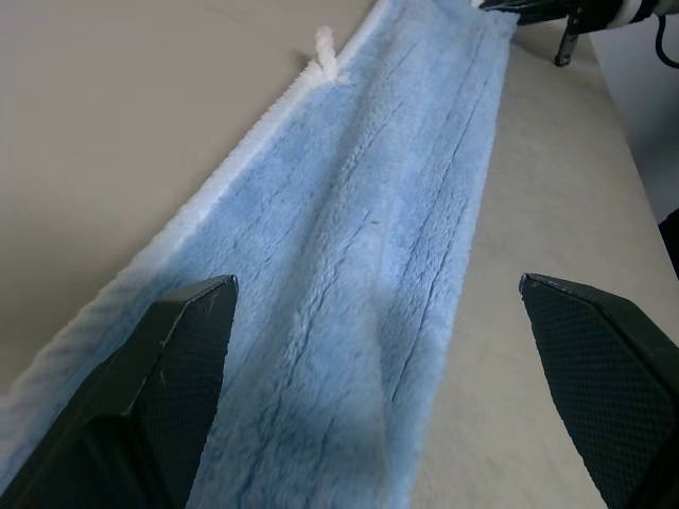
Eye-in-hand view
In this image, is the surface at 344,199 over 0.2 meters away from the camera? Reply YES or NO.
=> NO
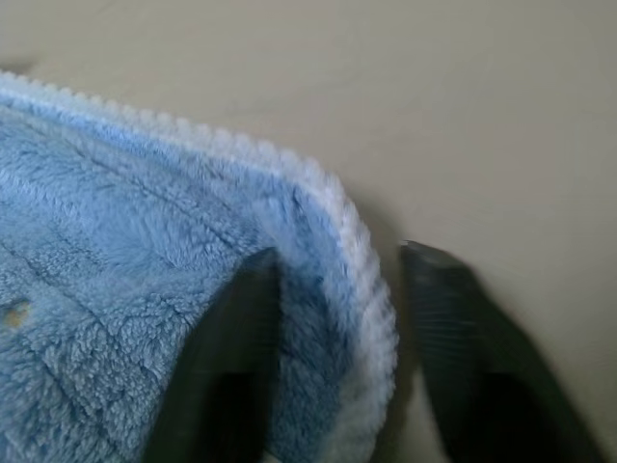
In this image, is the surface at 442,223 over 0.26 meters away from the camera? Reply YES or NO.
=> NO
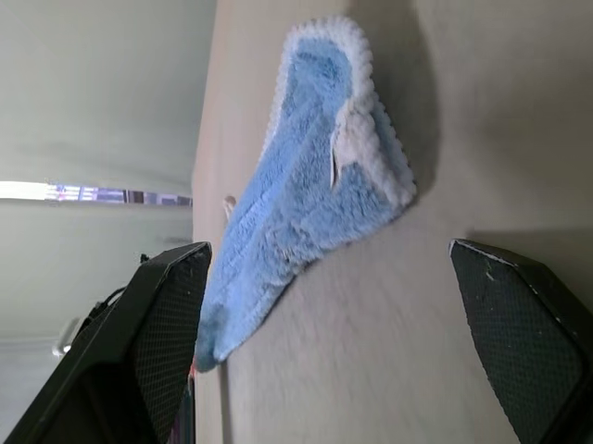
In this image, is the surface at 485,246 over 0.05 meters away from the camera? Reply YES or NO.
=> YES
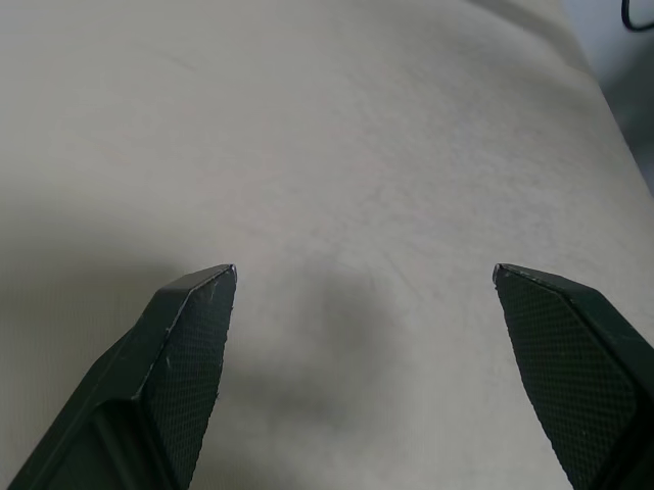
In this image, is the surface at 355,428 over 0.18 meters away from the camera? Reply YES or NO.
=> NO
